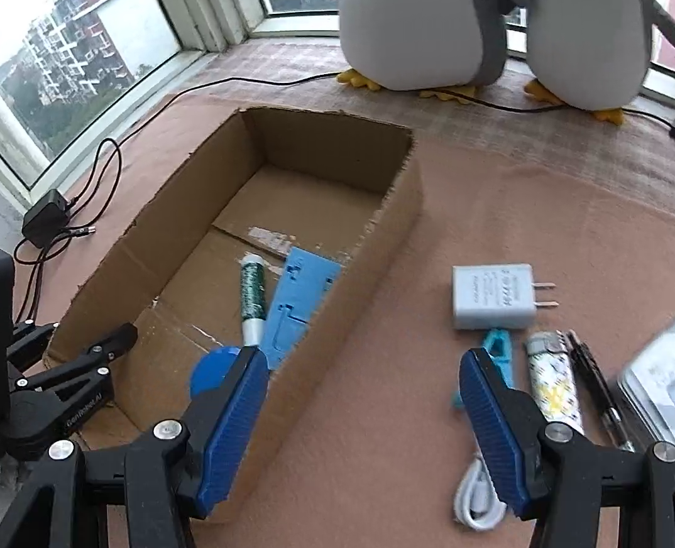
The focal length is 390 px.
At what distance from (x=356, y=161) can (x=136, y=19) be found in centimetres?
51.8

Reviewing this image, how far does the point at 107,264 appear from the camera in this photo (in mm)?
250

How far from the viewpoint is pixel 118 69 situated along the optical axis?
49.5 centimetres

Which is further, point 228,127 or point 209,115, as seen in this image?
point 209,115

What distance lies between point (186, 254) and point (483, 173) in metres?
0.251

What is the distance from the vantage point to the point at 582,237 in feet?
0.759

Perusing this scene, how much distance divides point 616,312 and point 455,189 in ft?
0.488

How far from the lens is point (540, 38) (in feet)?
0.855

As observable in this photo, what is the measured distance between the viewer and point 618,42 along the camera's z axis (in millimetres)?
211

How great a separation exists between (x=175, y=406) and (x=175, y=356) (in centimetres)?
3.8

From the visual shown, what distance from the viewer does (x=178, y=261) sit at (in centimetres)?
30.4

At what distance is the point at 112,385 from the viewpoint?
0.674 ft

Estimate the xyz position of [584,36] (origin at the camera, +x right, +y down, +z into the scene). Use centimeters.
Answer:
(20.1, -19.4, 22.7)

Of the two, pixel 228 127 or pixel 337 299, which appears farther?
pixel 228 127

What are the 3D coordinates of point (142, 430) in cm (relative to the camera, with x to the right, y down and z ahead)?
(-13.9, 11.1, 23.5)

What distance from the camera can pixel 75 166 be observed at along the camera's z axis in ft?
1.552

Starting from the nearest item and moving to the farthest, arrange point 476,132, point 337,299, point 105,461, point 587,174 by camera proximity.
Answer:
point 105,461 → point 337,299 → point 587,174 → point 476,132

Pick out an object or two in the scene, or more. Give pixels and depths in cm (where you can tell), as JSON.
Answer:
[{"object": "teal clip", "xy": [496, 343]}, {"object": "white cable", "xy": [477, 500]}, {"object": "white charger", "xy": [493, 305], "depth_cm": 20.3}, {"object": "lighter", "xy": [552, 381], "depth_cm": 17.7}, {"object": "pen", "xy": [596, 384], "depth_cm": 17.1}]
